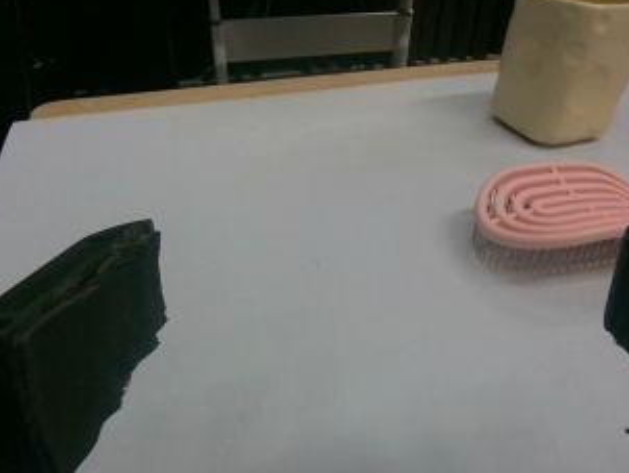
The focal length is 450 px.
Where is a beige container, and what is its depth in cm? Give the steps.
Pixel: (580, 30)
Opposite edges: (505, 46), (628, 80)
Size in the image = √((628 - 505)² + (80 - 46)²) = 128 px
Actual size ≈ 9.8 cm
Distance = focal length × actual size / size in the image = 450 × 9.8 / 128 = 34.5 cm
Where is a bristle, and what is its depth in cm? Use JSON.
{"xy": [530, 261], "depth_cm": 25.8}
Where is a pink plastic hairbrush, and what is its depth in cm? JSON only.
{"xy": [557, 209], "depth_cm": 24.4}
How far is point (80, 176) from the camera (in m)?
0.31
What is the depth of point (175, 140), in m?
0.36
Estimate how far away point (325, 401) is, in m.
0.18
